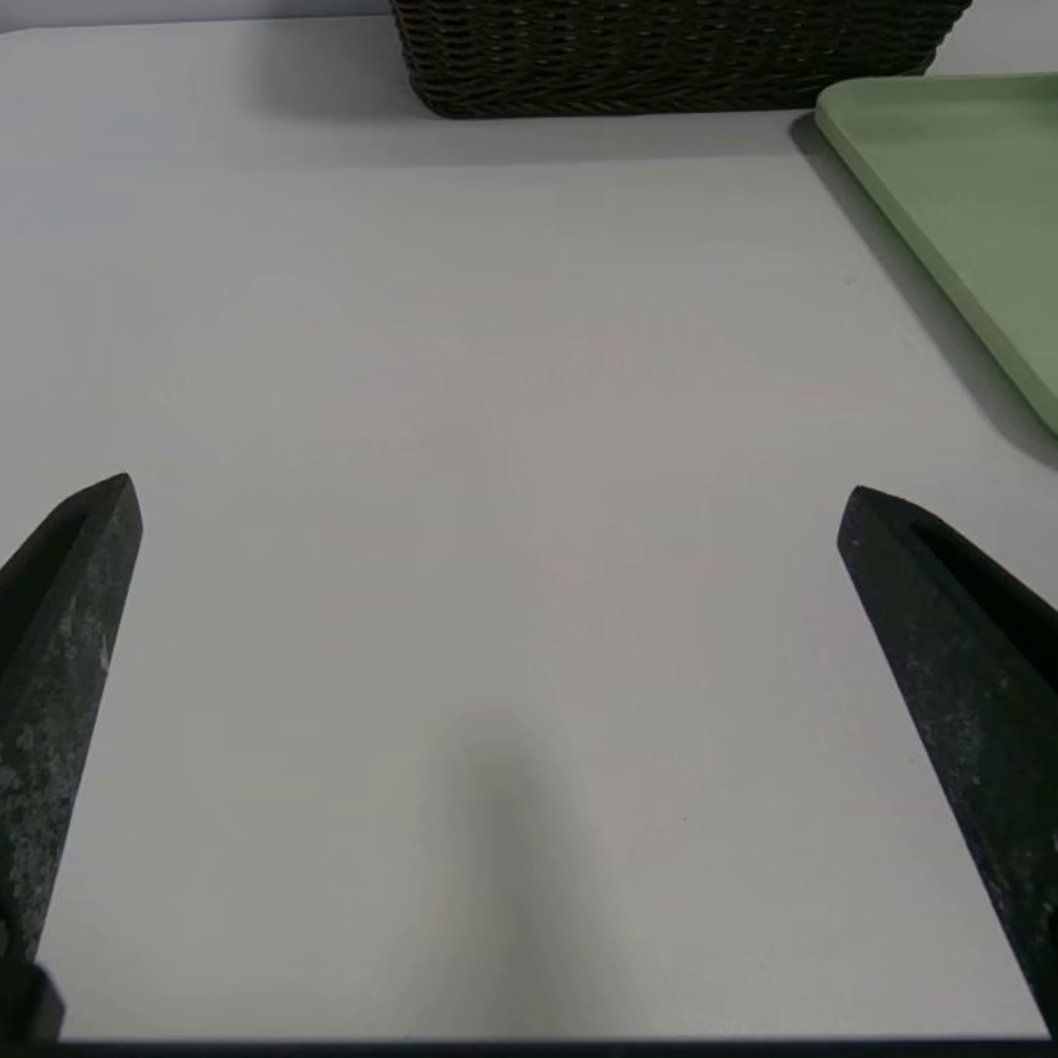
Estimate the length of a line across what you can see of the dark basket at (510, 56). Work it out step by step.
Physical size ≈ 23.3 cm
Edge pixels: (406, 58), (930, 58)
Size in the image = 930 - 406 = 524 px
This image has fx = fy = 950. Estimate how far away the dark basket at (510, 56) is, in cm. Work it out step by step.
Distance = focal length * physical size / size in the image = 950 * 23.3 / 524 = 42.2 cm
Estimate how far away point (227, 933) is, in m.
0.172
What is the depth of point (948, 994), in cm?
16.0
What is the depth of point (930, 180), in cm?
37.2
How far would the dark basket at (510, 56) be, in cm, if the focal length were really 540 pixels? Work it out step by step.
Distance = focal length * physical size / size in the image = 540 * 23.3 / 524 = 24.0 cm
